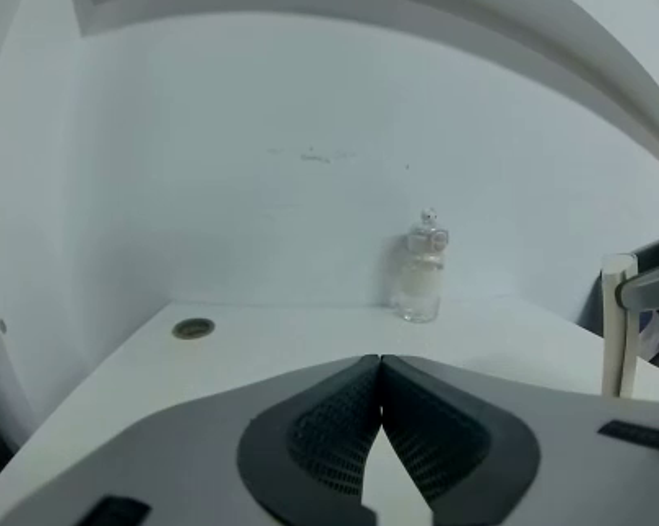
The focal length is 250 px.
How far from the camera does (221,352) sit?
32.7 cm

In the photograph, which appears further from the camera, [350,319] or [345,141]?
[350,319]

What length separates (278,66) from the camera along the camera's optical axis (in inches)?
13.12

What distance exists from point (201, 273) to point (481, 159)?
1.854 feet

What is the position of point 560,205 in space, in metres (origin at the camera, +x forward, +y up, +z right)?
(0.431, 0.133, 0.557)

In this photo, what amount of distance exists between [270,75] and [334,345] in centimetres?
43.3

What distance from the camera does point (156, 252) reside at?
0.415 metres

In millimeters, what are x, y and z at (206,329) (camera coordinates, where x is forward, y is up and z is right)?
(376, -104, -191)

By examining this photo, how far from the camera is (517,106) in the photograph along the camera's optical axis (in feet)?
1.179

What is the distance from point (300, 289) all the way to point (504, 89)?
577mm

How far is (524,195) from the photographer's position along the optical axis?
42.0cm

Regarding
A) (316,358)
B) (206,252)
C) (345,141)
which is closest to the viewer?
(316,358)

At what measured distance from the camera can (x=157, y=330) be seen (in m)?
0.353

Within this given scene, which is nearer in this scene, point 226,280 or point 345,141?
point 345,141

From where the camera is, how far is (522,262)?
469mm

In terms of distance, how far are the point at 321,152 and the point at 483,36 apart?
0.419 metres

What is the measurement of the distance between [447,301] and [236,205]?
448 millimetres

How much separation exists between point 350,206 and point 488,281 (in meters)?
0.351

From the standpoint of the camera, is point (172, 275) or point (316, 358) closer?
point (316, 358)

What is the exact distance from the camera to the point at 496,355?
12.23 inches

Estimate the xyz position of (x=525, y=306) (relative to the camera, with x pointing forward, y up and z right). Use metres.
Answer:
(0.451, -0.111, 0.438)

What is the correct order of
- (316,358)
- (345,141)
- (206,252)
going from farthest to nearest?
(206,252), (345,141), (316,358)

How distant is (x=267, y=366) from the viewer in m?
0.309
